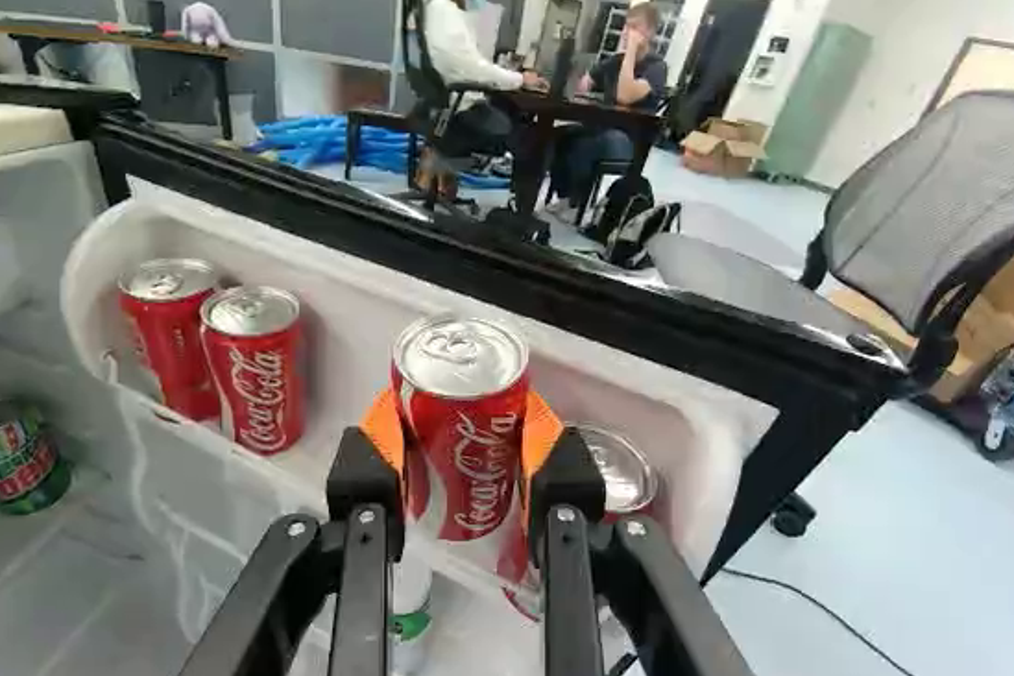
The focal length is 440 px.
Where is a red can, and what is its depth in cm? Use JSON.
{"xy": [252, 335], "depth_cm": 24.2}
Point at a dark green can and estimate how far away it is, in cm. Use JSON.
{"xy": [23, 466], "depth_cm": 41.6}
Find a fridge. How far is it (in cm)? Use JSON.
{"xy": [26, 636], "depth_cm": 43.8}
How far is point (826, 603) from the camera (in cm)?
99.0
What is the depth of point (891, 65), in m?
5.220
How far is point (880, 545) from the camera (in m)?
1.144
